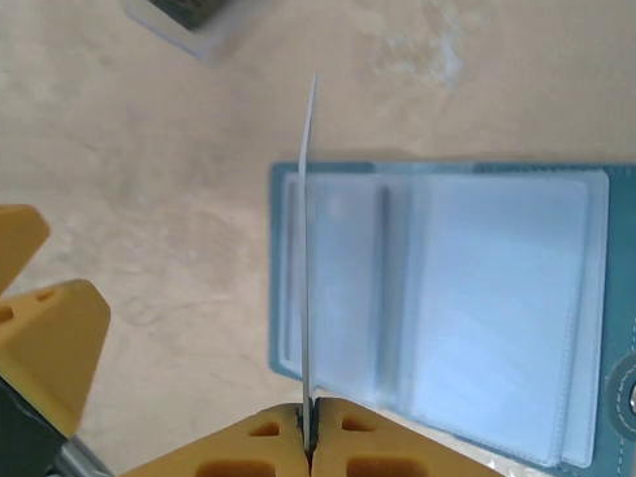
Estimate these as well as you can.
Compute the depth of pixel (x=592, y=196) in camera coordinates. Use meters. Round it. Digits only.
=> 0.16
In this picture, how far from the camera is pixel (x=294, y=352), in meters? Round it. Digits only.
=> 0.24
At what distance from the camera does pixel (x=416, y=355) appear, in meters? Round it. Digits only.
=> 0.20
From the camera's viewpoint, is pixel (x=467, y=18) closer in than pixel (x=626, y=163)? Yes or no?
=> No
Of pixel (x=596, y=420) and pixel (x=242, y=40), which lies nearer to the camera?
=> pixel (x=596, y=420)
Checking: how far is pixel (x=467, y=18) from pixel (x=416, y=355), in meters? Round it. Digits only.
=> 0.13
